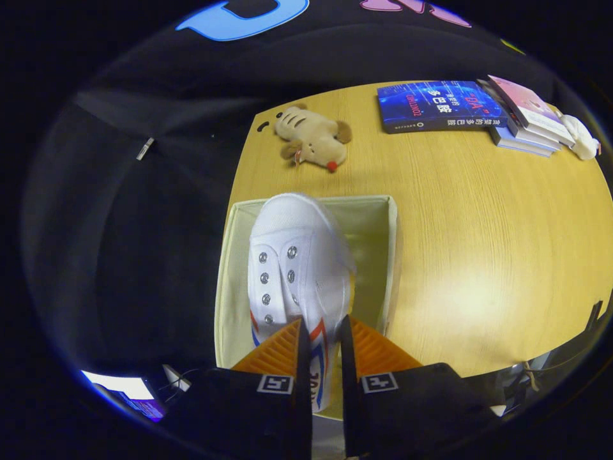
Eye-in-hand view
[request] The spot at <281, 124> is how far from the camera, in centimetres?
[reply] 45.5
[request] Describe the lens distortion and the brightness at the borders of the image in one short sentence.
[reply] The view has strong fisheye distortion, with dark, rounded borders.
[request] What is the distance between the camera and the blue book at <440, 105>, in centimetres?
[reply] 28.2
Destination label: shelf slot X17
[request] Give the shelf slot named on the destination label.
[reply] X17
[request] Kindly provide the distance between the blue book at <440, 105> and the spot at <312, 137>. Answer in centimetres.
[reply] 27.8
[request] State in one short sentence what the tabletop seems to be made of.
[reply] The tabletop seems to be made of light-coloured wood or a wood-grain laminate.
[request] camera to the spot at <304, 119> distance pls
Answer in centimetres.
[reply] 40.5
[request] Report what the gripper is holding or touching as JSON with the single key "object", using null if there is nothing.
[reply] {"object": "white shoe"}
